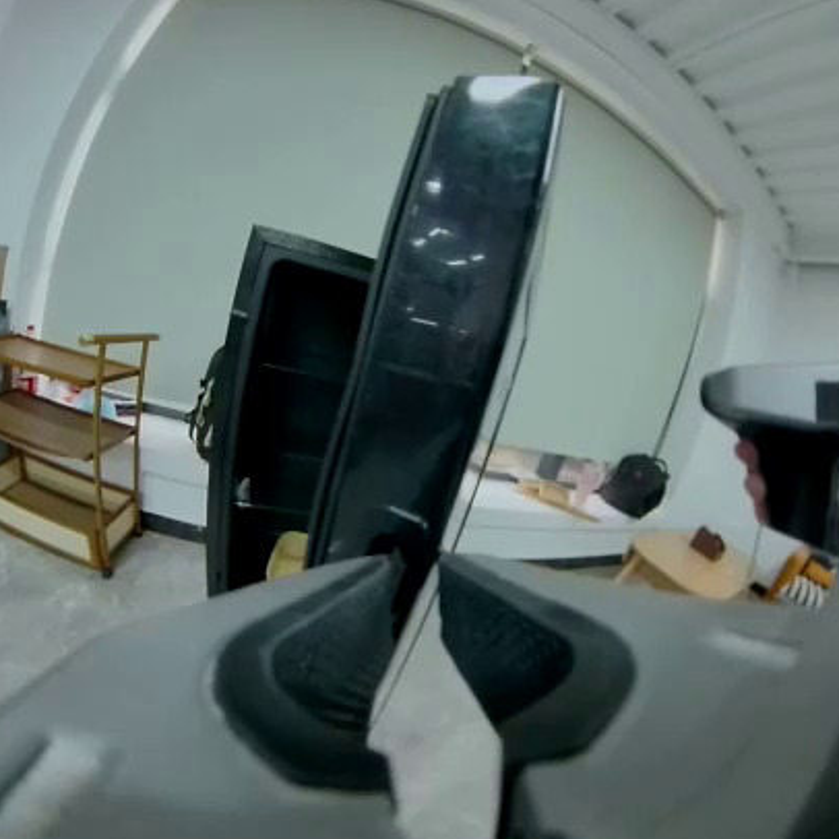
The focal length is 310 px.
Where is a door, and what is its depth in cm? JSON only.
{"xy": [453, 315], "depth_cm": 9.3}
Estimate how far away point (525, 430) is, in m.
1.488
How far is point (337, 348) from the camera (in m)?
0.374
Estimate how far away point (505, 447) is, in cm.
156.8
